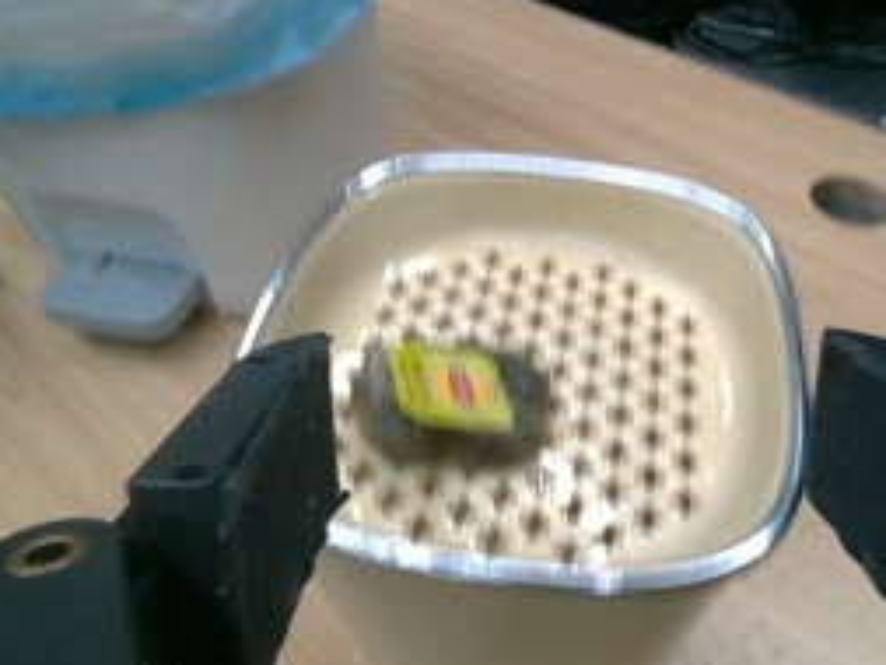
depth from camera for the yellow tag at (x=450, y=383)
Answer in centimeters. Just the number.
Answer:
20.2
How wide is the yellow tag at (x=450, y=383), for grasping purposes in centimeters? Just the number.
Answer:
3.0
